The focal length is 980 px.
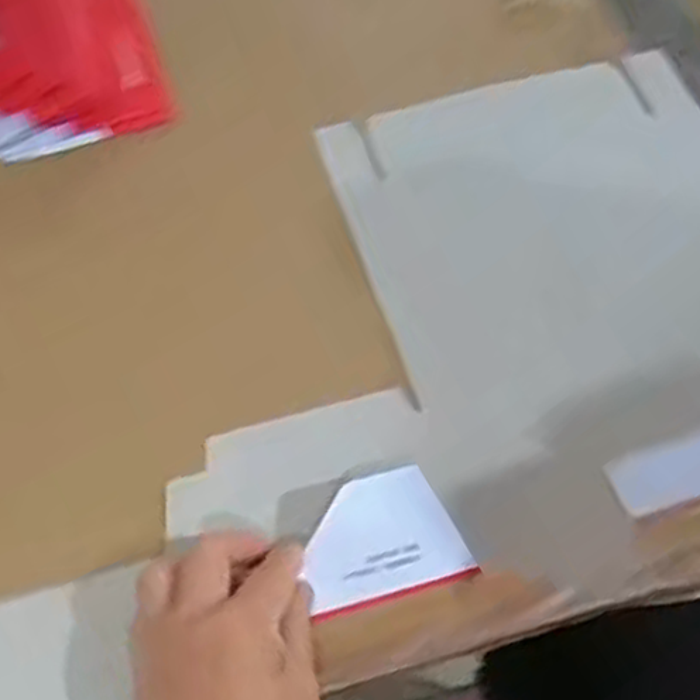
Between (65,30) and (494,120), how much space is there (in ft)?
0.883

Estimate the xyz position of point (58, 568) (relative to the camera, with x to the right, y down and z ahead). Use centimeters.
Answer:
(-15.6, 11.6, 51.4)

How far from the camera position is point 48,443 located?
538 mm

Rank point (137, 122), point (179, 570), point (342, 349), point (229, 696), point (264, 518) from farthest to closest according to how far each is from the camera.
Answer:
1. point (137, 122)
2. point (342, 349)
3. point (264, 518)
4. point (179, 570)
5. point (229, 696)

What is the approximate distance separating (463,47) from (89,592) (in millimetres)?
407

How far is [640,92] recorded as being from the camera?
0.633 metres

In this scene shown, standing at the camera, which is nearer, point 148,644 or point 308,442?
point 148,644

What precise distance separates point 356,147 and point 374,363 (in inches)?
5.64

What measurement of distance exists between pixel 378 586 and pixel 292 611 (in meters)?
0.057

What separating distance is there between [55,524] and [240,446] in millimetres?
116

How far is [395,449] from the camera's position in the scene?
49.6cm

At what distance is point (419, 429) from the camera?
50.4cm

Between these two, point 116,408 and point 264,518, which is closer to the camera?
point 264,518

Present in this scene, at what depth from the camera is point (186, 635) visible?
390 mm

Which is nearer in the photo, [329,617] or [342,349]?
[329,617]

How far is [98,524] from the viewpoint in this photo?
523 millimetres

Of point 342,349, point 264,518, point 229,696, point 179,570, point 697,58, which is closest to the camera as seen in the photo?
point 229,696

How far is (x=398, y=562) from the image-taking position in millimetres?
458

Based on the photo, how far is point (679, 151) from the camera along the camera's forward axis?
598 mm

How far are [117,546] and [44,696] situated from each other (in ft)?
0.274

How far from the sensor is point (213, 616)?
39.1 cm

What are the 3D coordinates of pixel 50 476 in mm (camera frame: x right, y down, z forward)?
(-165, 69, 531)

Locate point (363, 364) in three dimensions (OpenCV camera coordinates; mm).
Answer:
(7, 8, 530)
